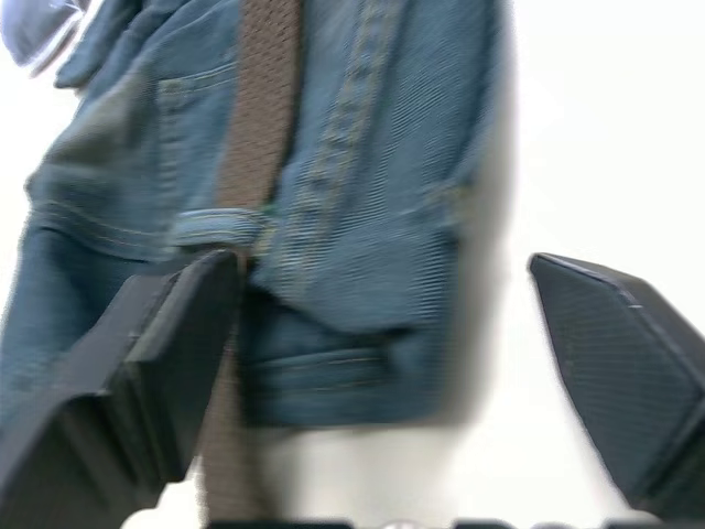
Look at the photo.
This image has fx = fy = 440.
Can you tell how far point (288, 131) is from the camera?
15.0cm

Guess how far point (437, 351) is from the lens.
10.0cm

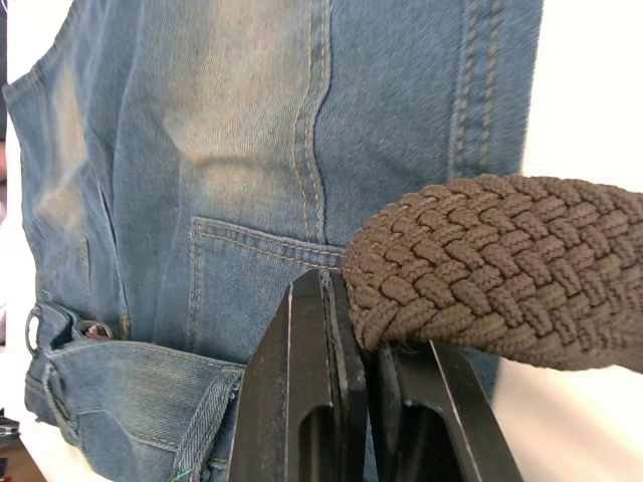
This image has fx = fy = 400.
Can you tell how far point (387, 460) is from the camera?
6.3cm

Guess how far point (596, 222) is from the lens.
6.2cm

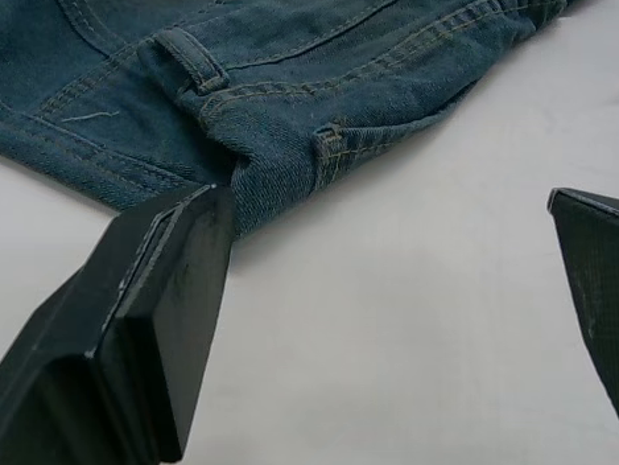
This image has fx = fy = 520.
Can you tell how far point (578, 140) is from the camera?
19.2cm

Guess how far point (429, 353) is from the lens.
14.4cm

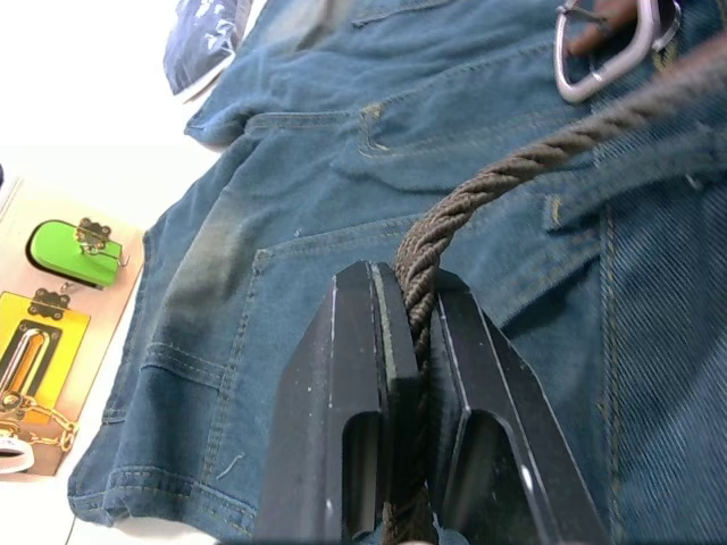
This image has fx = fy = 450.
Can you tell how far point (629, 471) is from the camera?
11.5cm

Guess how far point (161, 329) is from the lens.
29.0cm

